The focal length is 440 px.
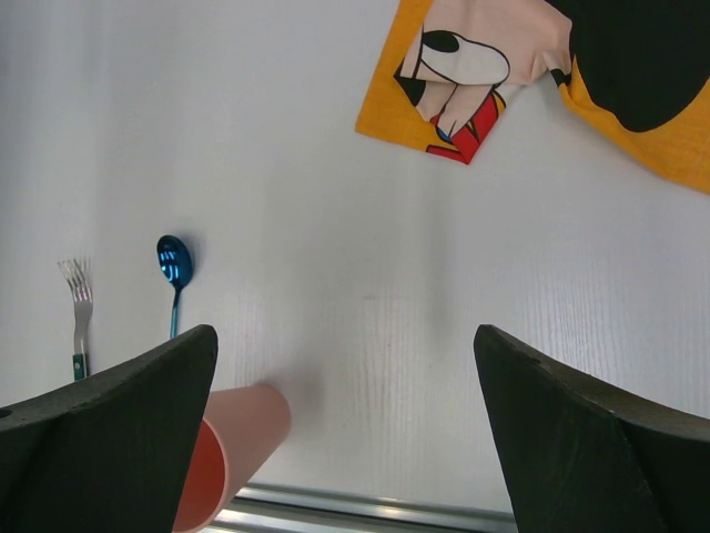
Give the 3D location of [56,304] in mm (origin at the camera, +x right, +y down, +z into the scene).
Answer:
(-335, 39, 482)

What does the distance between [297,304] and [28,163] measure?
0.380 m

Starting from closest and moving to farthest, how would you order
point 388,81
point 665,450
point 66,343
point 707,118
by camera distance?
1. point 665,450
2. point 707,118
3. point 388,81
4. point 66,343

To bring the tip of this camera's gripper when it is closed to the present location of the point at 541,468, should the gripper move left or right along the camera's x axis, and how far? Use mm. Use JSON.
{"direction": "right", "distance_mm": 46}

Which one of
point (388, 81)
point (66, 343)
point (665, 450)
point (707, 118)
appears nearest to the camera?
point (665, 450)

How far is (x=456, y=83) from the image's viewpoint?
36.1 cm

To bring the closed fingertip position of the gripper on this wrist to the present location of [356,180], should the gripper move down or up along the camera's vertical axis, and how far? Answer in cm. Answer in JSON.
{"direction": "up", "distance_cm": 10.2}

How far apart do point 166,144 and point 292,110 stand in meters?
0.142

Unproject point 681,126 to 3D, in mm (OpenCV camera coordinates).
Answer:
(244, -107, 320)

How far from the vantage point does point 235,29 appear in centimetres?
43.8

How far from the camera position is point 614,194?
1.111ft

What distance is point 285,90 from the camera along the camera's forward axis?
1.377ft

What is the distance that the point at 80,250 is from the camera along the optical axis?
47.6 centimetres

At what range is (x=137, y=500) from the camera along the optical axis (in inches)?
3.67

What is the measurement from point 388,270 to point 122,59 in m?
0.377

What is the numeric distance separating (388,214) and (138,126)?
29.3 cm

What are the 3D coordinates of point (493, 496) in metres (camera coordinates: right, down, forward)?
(0.112, 0.183, 0.349)

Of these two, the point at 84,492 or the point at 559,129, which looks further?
the point at 559,129

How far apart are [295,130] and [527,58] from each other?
21.1 cm

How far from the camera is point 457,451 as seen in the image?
0.358 metres

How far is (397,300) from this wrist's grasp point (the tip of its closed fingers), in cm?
23.4

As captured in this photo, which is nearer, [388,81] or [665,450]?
[665,450]

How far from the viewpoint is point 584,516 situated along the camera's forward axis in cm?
8.1

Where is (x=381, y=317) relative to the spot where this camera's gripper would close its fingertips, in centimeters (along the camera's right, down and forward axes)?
(2.7, 2.1, 23.3)

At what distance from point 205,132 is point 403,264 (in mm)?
244

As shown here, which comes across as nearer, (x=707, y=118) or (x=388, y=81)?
(x=707, y=118)

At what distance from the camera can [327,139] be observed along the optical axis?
1.330 ft
